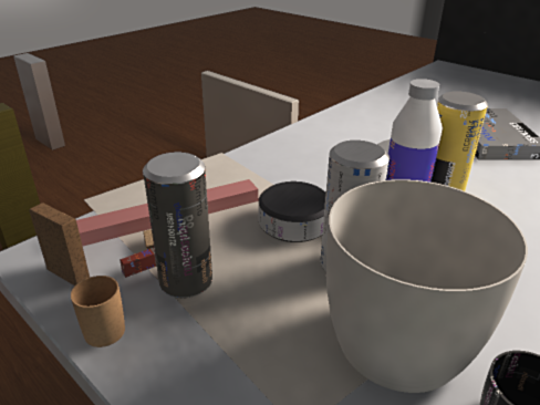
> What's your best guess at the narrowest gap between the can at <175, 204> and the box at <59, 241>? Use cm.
7.1 cm
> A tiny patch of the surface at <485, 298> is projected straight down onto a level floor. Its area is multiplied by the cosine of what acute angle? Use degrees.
90 deg
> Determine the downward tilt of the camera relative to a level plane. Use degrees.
32 deg
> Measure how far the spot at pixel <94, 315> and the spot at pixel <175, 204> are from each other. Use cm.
11.2 cm
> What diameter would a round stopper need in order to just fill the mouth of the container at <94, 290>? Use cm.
3.6 cm
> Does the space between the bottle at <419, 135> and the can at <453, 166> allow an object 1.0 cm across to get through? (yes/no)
No
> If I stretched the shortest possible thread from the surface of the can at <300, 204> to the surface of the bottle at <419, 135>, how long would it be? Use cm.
7.0 cm
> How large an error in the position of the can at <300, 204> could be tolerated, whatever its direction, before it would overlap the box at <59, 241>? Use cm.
19.2 cm
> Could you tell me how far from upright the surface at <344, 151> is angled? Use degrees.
89 deg
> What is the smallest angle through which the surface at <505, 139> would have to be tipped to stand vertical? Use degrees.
89 deg
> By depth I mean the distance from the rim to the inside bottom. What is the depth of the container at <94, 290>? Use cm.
4.5 cm
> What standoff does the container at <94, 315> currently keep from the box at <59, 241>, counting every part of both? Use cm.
5.0 cm
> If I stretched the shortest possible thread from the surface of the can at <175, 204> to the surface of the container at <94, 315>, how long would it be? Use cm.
4.6 cm
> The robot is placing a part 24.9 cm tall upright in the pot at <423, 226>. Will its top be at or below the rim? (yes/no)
No
